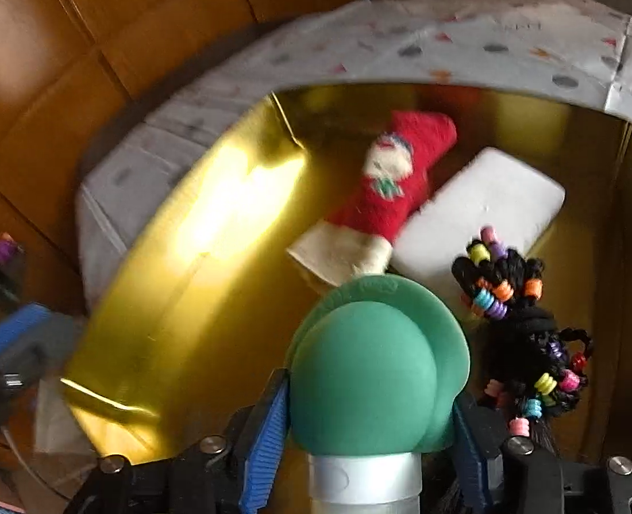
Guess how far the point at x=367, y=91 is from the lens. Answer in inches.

9.4in.

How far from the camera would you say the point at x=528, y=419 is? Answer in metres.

0.095m or so.

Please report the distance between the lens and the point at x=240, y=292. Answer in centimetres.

The point at x=240, y=292 sits about 22.2cm away.

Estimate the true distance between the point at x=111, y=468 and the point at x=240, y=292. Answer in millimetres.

approx 160mm

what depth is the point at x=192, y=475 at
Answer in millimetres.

Approximately 64mm.

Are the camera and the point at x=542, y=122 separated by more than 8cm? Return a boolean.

true

